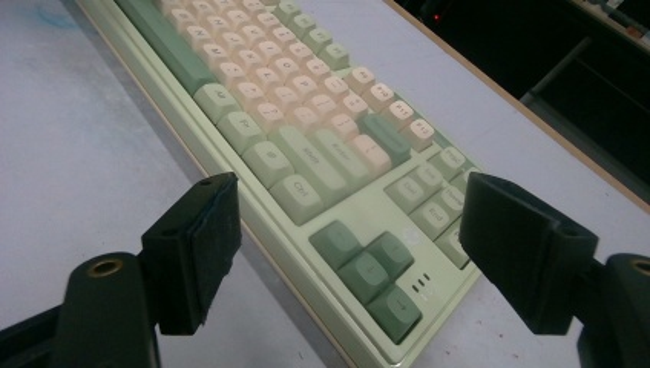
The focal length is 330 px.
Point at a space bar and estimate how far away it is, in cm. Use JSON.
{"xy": [186, 65], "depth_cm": 18.4}
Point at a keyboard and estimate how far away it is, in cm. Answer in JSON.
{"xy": [282, 115], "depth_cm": 18.5}
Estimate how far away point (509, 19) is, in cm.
150.7
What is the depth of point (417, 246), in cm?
16.9
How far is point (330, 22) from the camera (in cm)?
36.7
